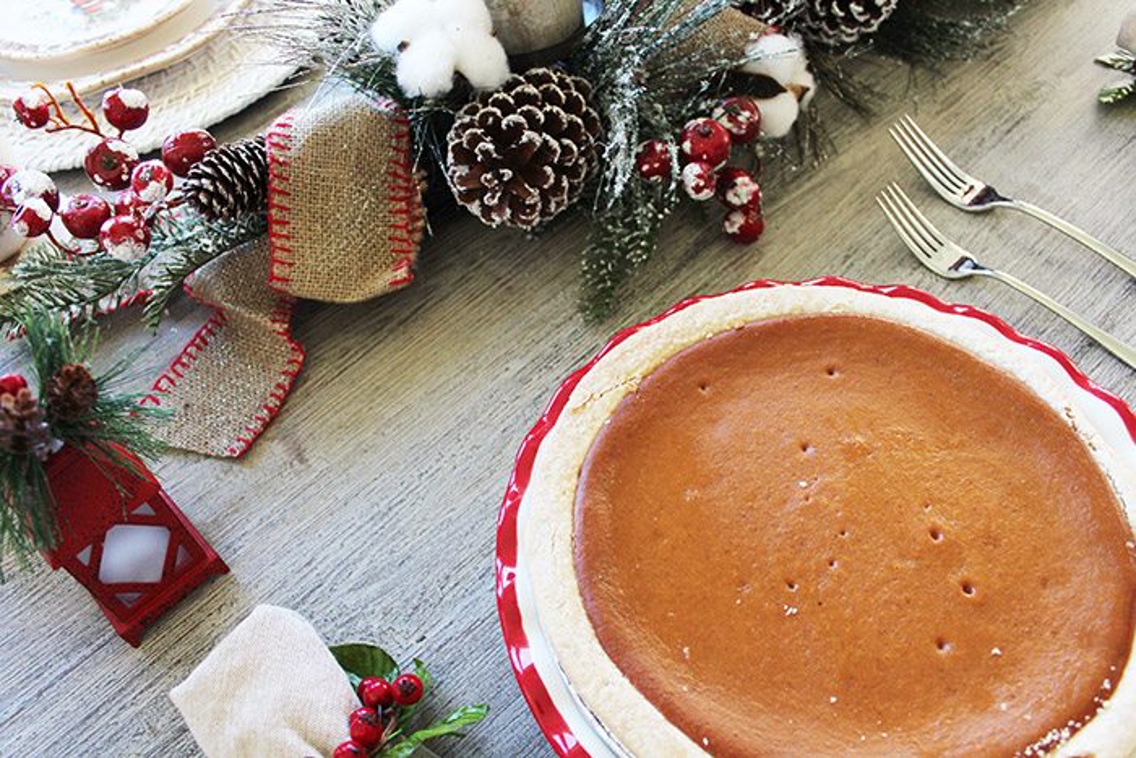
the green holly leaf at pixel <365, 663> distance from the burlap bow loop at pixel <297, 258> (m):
0.183
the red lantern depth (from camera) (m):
0.464
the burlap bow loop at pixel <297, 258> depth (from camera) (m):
0.528
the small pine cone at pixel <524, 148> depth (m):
0.513
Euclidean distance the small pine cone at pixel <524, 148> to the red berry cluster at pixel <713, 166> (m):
0.090
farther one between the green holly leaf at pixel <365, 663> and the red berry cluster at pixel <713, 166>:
red berry cluster
